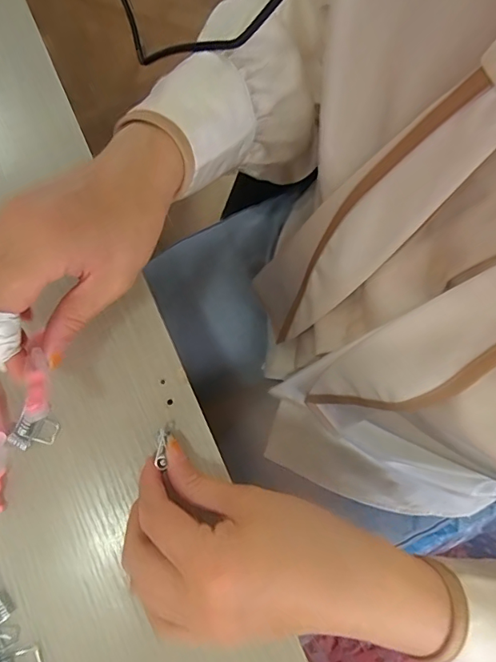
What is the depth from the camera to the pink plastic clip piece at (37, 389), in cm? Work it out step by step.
Edge pixels: (35, 347), (35, 421)
Physical span across the view: about 3.6 cm
Span in the image = 421 - 347 = 74 px
Focal length: about 470 px
Distance = focal length * physical span / span in the image = 470 * 3.6 / 74 = 22.9 cm
